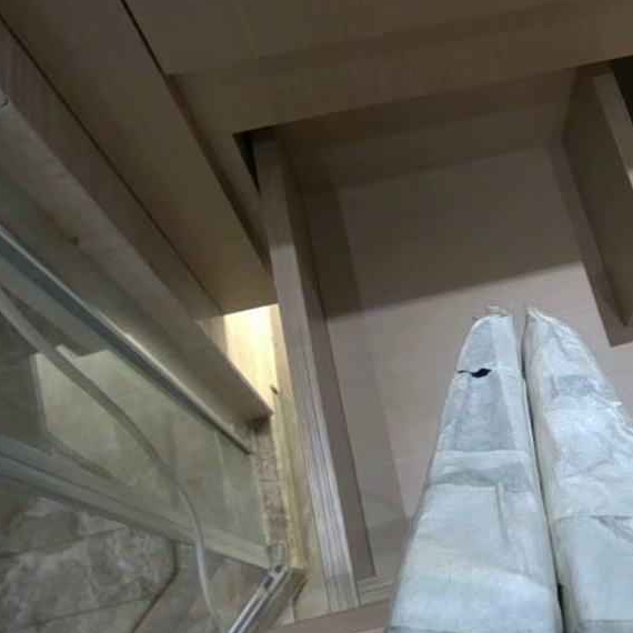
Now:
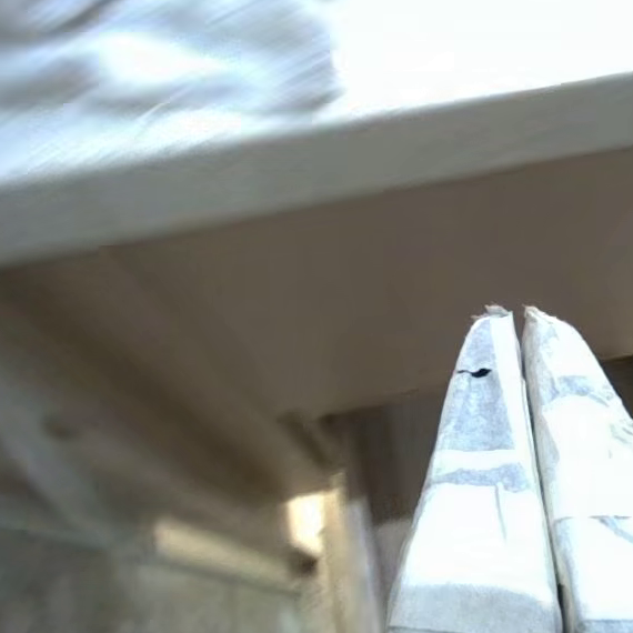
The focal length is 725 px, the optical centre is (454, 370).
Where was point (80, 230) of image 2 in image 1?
out of view
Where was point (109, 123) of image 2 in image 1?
out of view
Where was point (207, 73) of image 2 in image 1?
out of view
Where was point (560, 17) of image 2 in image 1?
out of view
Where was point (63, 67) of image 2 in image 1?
out of view
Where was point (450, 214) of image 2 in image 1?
out of view
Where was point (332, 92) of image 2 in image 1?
out of view
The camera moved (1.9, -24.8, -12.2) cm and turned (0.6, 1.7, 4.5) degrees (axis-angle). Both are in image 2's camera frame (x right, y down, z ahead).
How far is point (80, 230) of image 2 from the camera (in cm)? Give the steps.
Match in image 1: out of view, so can't triangulate
Depth by eye ≈ 24.2 cm
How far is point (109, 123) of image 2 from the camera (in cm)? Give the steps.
Match in image 1: out of view, so can't triangulate
Depth by eye ≈ 21.8 cm
